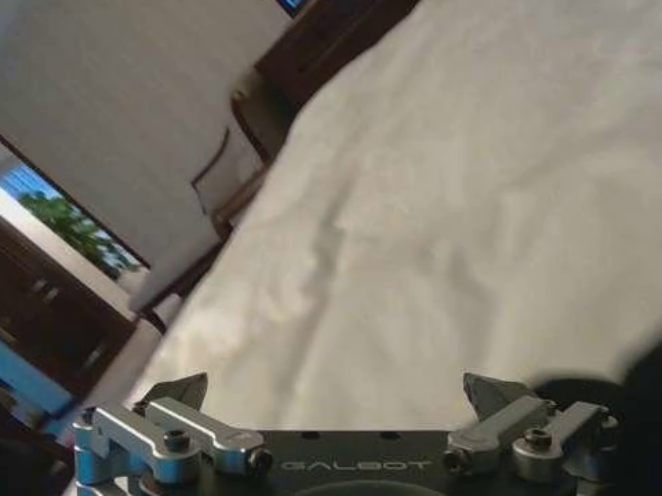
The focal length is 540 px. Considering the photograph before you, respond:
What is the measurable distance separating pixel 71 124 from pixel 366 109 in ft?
12.520

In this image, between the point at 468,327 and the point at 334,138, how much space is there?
2.000 ft

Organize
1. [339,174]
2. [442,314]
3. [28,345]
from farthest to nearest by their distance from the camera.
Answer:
[28,345]
[339,174]
[442,314]

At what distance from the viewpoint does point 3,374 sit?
4.398 meters

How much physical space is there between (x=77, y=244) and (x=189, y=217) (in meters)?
1.472

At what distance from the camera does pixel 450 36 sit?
0.786 metres

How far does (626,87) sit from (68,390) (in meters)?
4.947

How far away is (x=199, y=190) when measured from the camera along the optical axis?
4043mm

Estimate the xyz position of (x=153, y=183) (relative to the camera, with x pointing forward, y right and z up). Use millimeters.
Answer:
(4160, -1378, 497)

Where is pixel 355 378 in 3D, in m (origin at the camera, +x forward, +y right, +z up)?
(0.314, 0.014, -0.076)

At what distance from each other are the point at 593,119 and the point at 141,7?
3737 millimetres

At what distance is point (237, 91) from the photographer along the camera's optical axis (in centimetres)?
290.9

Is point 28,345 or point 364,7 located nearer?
point 364,7

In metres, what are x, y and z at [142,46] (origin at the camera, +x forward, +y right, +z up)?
(3.613, -1.269, 1.361)

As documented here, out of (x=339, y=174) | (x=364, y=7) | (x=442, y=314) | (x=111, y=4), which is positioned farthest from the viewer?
(x=111, y=4)

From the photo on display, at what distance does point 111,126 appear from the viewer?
13.000 ft

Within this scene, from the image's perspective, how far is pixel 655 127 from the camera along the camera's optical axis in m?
0.288

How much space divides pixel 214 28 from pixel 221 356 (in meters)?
3.404

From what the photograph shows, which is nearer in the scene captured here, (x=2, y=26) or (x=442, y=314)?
(x=442, y=314)

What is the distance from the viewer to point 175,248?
3.674 meters

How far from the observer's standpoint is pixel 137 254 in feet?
14.910

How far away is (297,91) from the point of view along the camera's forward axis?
311.2 centimetres

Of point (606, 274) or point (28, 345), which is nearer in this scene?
point (606, 274)
